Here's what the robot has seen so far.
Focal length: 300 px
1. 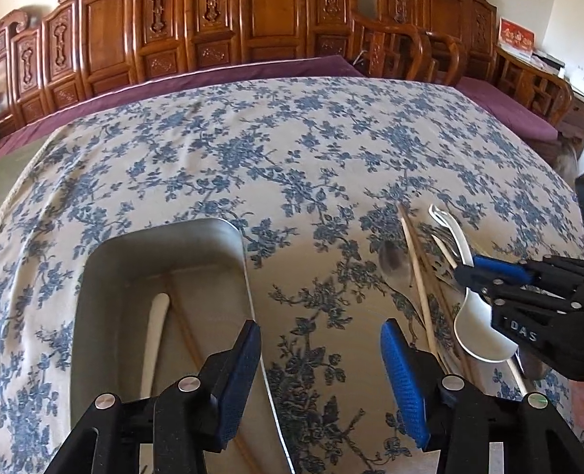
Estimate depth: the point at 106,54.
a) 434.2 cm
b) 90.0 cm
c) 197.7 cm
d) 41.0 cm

b

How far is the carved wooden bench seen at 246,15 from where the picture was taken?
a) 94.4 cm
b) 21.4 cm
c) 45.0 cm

a

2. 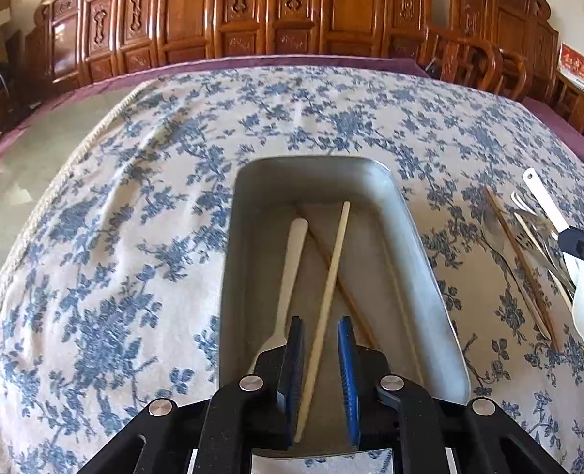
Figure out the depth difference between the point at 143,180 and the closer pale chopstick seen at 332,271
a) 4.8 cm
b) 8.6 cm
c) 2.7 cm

b

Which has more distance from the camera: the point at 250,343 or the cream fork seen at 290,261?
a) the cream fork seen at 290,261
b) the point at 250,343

a

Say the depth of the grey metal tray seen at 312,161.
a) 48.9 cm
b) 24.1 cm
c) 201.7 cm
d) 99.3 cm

b

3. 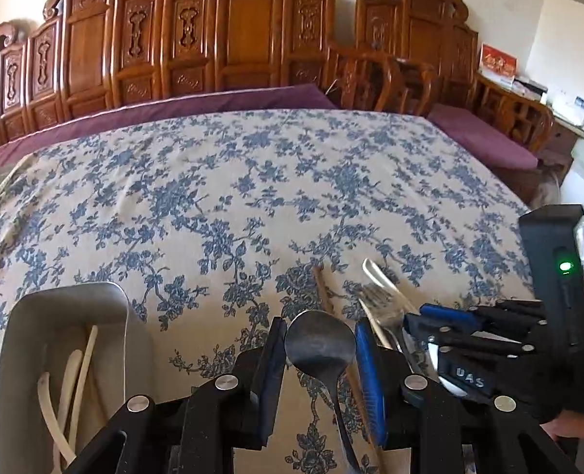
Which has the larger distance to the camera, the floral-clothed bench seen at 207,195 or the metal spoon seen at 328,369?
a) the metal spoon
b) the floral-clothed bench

b

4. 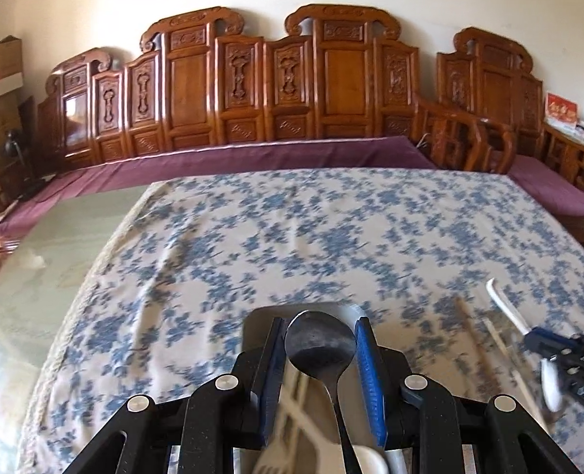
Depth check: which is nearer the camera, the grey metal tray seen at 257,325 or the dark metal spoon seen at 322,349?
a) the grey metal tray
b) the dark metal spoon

b

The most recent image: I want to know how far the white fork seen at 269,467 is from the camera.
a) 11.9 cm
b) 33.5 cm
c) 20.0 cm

c

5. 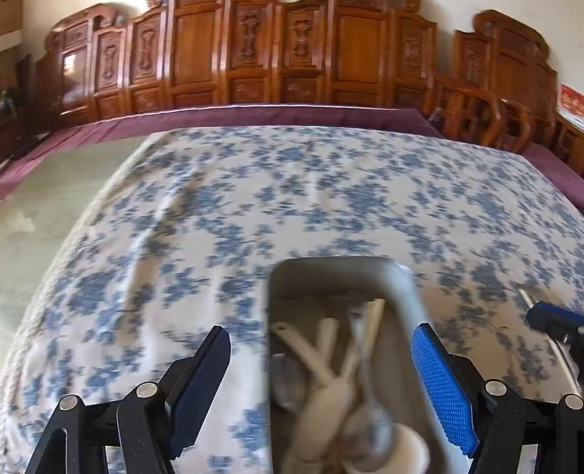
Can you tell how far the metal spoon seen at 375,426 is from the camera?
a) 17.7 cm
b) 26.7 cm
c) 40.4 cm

a

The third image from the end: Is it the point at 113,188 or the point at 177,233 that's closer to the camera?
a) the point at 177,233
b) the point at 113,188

a

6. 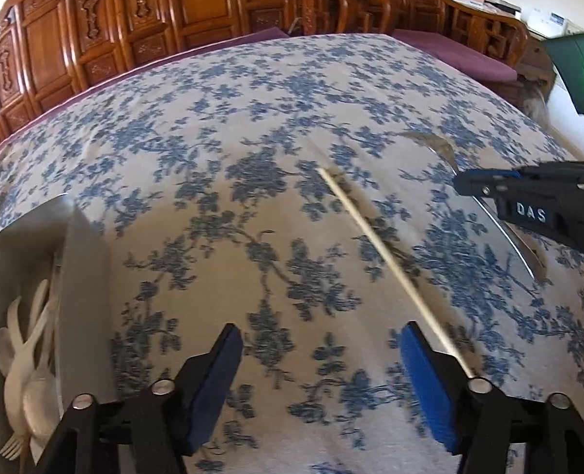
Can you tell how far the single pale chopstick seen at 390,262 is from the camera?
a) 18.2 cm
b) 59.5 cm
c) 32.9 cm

a

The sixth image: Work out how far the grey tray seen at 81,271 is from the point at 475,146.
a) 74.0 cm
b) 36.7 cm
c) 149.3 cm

b

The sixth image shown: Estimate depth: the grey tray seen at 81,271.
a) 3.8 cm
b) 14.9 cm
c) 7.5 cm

b

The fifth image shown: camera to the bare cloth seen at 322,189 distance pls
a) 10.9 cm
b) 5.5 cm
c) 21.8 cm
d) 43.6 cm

d

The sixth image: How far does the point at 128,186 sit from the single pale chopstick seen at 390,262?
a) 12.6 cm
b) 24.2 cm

b

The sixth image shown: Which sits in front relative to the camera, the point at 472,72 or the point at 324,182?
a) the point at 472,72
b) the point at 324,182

b

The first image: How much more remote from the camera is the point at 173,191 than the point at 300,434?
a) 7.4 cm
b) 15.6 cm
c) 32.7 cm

b

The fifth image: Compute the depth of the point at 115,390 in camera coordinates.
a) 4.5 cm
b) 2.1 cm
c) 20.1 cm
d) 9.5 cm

c

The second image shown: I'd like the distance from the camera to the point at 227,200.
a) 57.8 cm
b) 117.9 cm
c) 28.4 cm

c

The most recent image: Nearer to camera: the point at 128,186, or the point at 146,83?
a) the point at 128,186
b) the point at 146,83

a

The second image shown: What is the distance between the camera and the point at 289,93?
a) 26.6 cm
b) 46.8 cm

b

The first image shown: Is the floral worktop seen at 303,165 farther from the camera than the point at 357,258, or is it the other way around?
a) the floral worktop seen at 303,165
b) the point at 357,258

a

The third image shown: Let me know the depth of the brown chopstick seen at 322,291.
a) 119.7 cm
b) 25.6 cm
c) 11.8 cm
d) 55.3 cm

b

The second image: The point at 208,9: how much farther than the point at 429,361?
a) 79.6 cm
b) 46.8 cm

a

